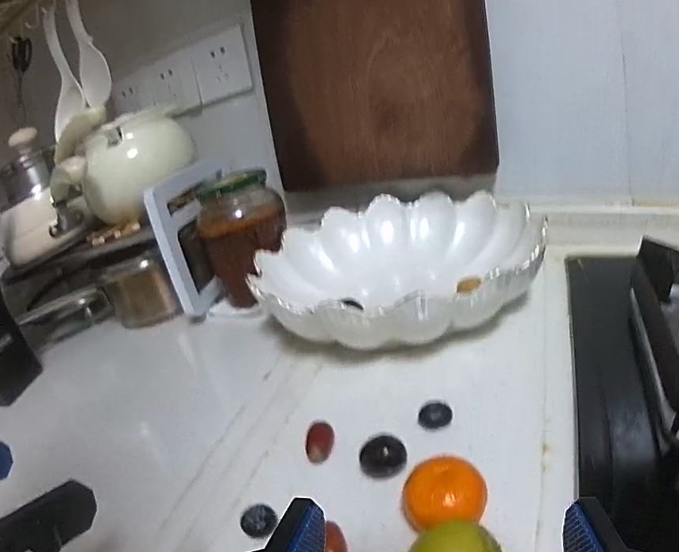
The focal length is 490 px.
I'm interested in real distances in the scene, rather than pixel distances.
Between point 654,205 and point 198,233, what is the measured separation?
52.3cm

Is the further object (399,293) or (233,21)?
(233,21)

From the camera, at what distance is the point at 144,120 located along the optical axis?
556 mm

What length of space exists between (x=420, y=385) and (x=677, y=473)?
0.638ft

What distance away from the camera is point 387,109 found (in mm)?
532

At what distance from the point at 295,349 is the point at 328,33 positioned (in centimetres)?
35.4

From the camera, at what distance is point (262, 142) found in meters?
0.640

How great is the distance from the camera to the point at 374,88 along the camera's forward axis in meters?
0.528

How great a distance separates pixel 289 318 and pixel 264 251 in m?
0.137

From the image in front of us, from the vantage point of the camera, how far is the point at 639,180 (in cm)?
48.2

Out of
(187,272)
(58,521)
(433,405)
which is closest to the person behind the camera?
(58,521)

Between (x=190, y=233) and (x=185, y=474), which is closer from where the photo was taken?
(x=185, y=474)

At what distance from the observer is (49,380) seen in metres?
0.558

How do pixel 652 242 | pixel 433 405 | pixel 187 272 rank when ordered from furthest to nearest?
pixel 187 272
pixel 652 242
pixel 433 405

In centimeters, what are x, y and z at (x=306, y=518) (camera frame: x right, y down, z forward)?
(-0.9, 5.4, 10.2)

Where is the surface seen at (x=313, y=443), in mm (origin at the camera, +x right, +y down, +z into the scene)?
(-19, 107, 306)

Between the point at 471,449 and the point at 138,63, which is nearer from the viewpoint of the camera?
the point at 471,449

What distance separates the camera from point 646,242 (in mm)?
355

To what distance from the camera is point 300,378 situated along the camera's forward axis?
0.404 metres

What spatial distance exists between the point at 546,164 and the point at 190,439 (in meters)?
0.465

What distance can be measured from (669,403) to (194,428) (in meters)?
0.350

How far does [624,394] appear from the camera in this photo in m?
0.280

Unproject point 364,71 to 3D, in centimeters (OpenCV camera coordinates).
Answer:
(1.9, -23.4, 52.4)
